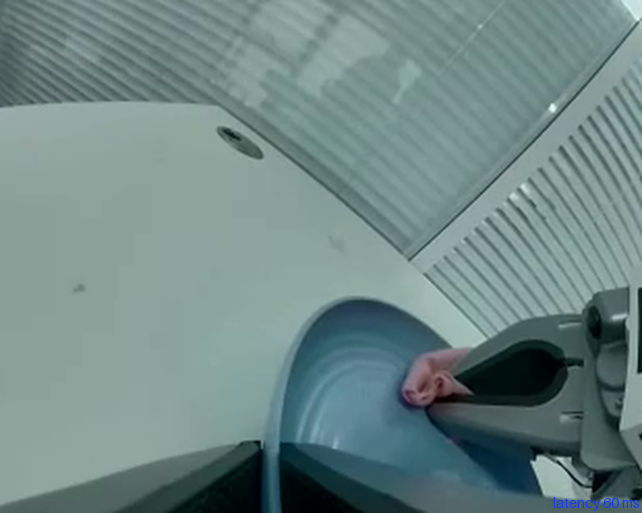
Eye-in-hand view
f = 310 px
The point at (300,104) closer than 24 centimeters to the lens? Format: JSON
{"estimate": false}
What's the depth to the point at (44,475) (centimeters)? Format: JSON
{"estimate_cm": 5.5}
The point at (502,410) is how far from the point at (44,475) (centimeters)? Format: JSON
{"estimate_cm": 21.5}
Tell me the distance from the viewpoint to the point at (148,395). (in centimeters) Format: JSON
{"estimate_cm": 9.8}
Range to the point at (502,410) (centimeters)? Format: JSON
{"estimate_cm": 16.0}
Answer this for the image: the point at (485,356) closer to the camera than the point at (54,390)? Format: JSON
{"estimate": false}
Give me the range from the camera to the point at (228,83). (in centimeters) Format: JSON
{"estimate_cm": 45.9}
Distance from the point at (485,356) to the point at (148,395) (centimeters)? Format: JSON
{"estimate_cm": 20.5}
